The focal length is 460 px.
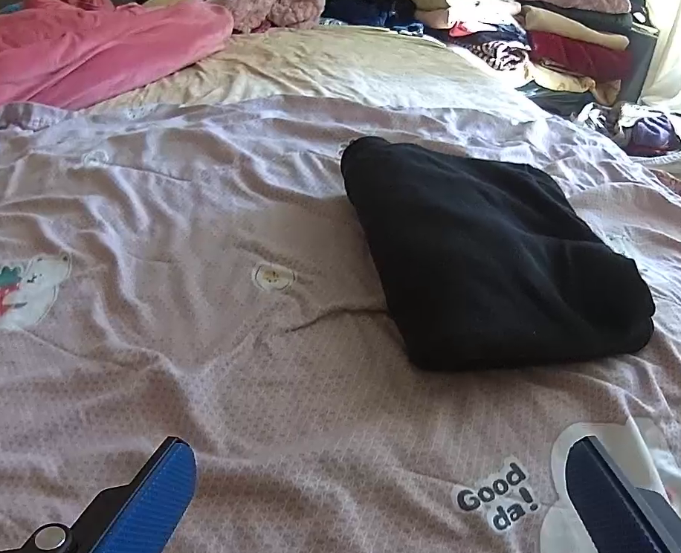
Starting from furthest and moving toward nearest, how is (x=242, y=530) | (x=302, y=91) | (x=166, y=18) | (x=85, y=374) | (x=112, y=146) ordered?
(x=166, y=18) > (x=302, y=91) > (x=112, y=146) > (x=85, y=374) > (x=242, y=530)

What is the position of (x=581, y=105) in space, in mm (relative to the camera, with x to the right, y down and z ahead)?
(947, -714, 1567)

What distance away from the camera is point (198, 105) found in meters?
0.600

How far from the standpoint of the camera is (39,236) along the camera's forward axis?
34.9 centimetres

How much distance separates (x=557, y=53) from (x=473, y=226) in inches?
65.44

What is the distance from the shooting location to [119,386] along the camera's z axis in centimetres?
23.8

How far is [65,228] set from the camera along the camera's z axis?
0.359m

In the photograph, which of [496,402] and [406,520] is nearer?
[406,520]

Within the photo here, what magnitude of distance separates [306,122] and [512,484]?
18.44 inches

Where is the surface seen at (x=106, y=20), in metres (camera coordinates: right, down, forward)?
(-0.546, -0.599, 0.836)

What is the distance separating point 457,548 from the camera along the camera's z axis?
18.4 cm

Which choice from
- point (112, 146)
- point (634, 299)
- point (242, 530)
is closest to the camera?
point (242, 530)

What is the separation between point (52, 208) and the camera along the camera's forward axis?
1.256 feet

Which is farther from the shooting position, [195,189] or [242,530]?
[195,189]

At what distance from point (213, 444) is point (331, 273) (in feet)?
0.541

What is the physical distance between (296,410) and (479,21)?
5.631 ft

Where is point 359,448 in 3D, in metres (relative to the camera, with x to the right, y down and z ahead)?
(0.009, 0.086, 0.218)

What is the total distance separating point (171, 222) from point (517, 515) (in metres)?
0.348

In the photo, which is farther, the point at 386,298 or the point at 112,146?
the point at 112,146

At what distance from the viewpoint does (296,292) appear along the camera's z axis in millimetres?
325

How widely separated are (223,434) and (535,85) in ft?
5.764

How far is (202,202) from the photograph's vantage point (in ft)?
1.355

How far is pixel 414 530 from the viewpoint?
0.626 ft
